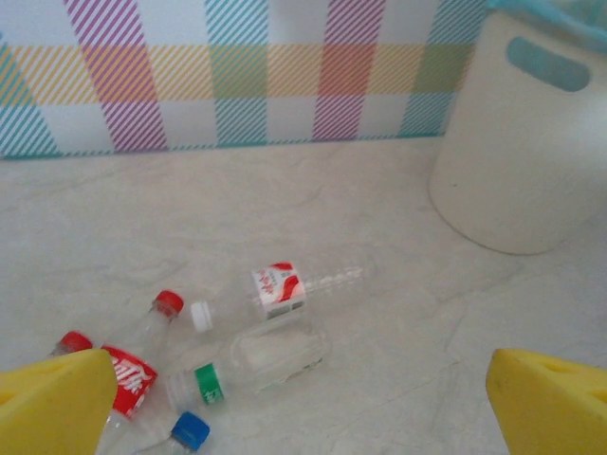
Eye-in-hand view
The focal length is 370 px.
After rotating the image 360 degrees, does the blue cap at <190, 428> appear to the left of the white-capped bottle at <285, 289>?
yes
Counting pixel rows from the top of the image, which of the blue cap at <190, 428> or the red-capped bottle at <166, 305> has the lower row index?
the red-capped bottle
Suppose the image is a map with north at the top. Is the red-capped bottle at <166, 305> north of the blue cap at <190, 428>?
yes
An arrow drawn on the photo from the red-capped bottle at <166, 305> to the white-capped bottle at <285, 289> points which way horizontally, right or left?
right
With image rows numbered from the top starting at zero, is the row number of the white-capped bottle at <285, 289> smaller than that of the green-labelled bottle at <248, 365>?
yes
